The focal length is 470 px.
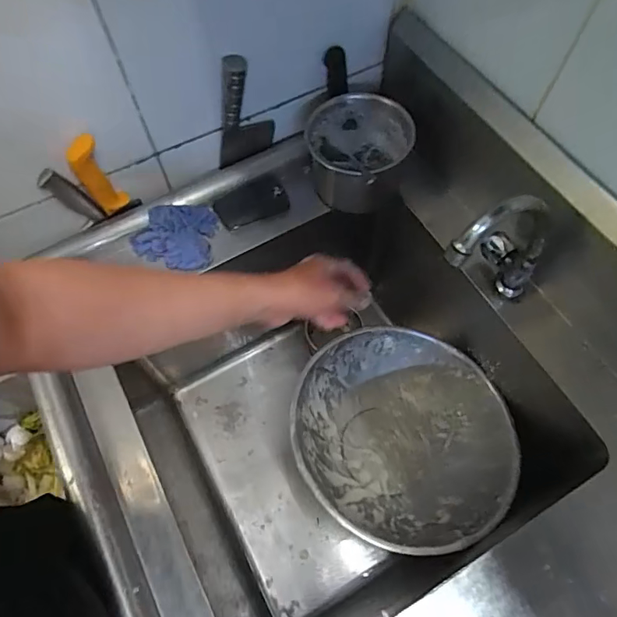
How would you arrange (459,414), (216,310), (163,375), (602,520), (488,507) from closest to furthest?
(216,310) < (602,520) < (488,507) < (459,414) < (163,375)

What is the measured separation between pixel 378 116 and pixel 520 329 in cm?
37.9

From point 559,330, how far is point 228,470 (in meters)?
0.63

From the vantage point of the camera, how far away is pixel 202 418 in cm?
95.0

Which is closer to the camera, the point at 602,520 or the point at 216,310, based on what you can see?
the point at 216,310

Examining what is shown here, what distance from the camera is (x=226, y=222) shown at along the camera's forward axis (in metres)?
0.73

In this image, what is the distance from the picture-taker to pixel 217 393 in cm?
96.2

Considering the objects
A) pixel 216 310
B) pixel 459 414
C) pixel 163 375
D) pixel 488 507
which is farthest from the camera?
pixel 163 375

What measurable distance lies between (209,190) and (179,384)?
1.402 feet

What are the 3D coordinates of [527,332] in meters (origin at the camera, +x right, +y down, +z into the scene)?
(0.321, 0.035, 0.693)

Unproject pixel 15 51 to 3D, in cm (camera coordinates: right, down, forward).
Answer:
(-29.3, -25.7, 47.1)

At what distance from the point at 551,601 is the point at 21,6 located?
0.81 metres

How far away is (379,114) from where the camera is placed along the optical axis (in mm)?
697

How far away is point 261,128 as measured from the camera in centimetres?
73.5

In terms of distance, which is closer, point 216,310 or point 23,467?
point 216,310

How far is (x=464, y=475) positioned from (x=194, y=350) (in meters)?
0.57

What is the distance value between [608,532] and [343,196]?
56.8 centimetres

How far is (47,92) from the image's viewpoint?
1.711 ft

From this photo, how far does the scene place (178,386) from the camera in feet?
3.11

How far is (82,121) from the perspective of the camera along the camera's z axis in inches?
22.35

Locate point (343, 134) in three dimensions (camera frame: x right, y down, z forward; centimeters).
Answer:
(5.3, -26.3, 71.2)

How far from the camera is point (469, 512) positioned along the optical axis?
703mm
